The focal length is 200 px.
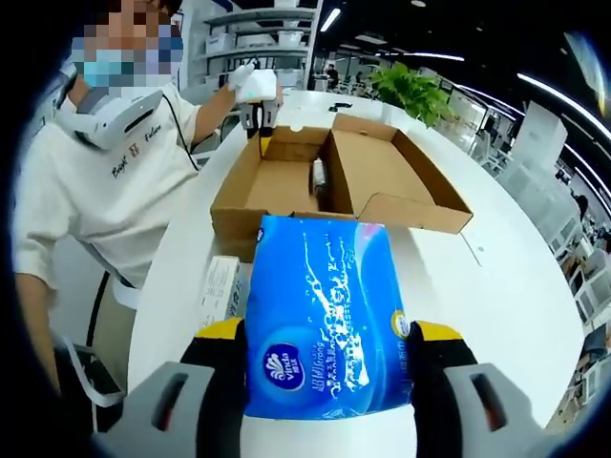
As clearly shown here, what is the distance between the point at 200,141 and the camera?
0.462 m

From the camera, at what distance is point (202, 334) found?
7.7 cm

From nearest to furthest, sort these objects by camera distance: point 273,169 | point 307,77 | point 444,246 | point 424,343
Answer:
point 424,343 → point 444,246 → point 273,169 → point 307,77

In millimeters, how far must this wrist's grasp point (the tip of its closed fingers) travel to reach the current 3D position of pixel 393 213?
124

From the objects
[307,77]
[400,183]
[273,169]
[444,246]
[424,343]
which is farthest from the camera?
[307,77]

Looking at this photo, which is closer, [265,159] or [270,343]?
[270,343]

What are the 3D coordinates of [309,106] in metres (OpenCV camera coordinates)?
(-0.058, -0.685, 0.937)

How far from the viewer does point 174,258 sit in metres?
0.248

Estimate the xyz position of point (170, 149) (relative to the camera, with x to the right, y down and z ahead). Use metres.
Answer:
(-0.336, -0.187, 0.328)

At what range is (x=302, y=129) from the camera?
394mm

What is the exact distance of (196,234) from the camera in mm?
284

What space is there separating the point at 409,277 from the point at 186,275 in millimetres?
322

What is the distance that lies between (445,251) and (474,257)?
0.082 m

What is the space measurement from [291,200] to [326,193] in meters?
0.067

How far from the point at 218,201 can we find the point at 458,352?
0.789ft

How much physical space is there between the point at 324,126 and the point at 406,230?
547 mm

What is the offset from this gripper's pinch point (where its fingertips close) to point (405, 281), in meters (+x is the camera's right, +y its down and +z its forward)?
(0.111, 0.014, 0.139)

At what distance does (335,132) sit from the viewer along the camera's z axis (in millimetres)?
387

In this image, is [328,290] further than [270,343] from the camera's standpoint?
Yes

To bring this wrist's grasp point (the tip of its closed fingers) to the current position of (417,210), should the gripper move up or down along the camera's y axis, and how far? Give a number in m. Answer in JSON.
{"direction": "up", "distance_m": 0.080}

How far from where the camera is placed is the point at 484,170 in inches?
30.71

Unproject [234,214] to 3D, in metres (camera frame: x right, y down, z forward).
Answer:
(-0.088, -0.019, 0.192)

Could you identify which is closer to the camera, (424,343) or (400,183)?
(424,343)

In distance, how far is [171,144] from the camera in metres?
0.333

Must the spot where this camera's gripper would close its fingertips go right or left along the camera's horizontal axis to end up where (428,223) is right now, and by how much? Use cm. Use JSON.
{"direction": "right", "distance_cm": 11.7}

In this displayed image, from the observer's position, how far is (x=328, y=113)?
0.863 m

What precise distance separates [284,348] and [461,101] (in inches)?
226.53
